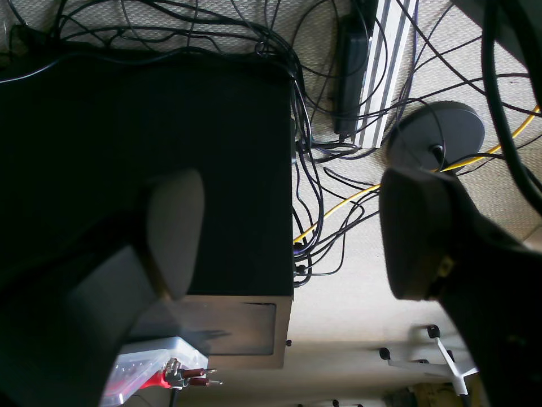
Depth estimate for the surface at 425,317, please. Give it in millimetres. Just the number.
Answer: 1325
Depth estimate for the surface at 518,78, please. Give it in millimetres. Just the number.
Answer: 570
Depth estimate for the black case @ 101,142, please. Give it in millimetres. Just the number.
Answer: 409
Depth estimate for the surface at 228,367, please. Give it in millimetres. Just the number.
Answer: 407
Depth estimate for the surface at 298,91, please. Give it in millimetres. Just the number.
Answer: 552
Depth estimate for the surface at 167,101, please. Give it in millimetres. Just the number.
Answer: 474
